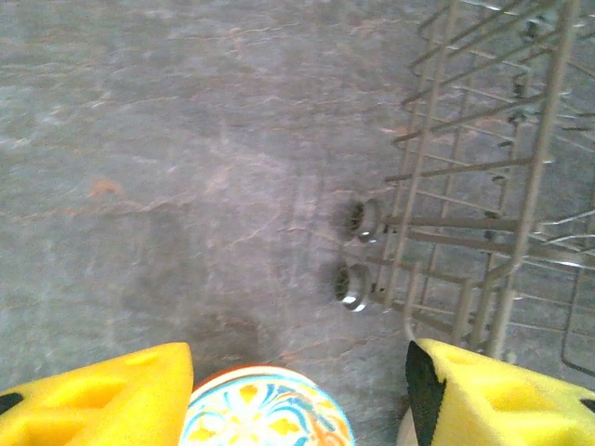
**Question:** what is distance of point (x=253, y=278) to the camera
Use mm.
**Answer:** about 274 mm

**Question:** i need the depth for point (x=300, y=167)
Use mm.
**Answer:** about 284 mm

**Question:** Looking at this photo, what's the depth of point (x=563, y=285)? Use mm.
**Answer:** about 378 mm

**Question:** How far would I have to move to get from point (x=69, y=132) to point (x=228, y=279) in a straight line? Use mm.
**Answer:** about 143 mm

